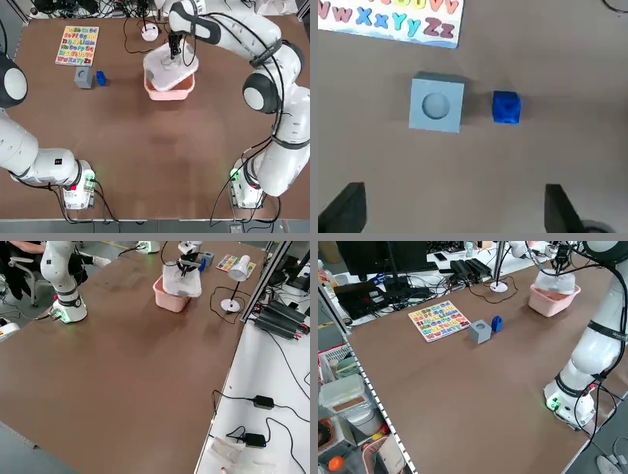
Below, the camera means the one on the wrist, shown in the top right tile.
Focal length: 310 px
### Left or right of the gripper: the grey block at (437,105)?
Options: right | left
left

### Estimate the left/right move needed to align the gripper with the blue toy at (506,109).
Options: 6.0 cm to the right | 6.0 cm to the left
6.0 cm to the right

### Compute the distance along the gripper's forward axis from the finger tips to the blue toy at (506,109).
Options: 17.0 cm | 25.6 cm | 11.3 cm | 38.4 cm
38.4 cm

